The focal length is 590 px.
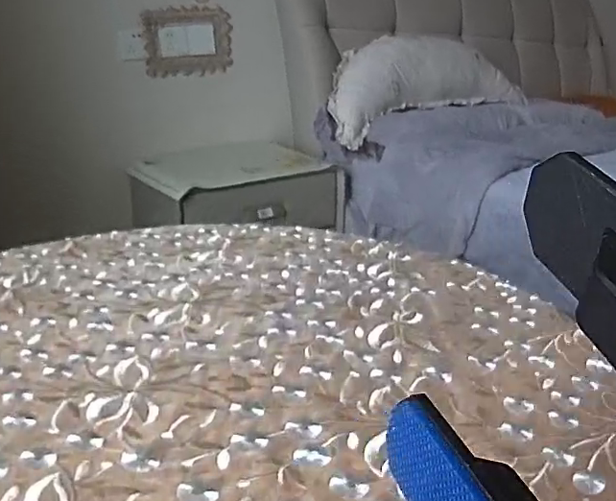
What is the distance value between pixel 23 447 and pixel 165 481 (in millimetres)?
102

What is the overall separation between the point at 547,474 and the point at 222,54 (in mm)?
1542

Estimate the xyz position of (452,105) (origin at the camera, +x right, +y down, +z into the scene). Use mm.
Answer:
(465, -438, 1768)

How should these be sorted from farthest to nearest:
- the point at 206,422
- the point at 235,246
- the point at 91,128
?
the point at 91,128 → the point at 235,246 → the point at 206,422

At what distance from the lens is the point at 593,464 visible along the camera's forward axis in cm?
35.3

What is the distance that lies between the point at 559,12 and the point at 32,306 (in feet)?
8.66

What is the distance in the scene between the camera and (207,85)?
5.450ft

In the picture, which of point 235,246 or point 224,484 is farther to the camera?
point 235,246

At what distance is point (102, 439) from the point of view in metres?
0.36

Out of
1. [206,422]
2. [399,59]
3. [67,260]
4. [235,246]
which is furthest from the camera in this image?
[399,59]

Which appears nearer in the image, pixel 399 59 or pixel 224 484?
pixel 224 484

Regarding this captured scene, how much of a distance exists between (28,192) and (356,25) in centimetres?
109.7

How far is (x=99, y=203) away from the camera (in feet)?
5.18

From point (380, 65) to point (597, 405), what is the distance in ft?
4.44

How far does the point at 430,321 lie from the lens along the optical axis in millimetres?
547

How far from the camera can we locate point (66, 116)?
1451mm

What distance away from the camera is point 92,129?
150.4cm

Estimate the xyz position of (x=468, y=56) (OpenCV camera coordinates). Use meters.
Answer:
(0.554, -0.616, 1.824)

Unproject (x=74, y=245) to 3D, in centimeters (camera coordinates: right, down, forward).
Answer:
(-29.2, -0.6, 70.1)

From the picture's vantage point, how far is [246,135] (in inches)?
70.01

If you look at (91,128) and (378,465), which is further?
(91,128)

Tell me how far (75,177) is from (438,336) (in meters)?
1.28

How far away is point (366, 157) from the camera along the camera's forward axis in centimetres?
151.5
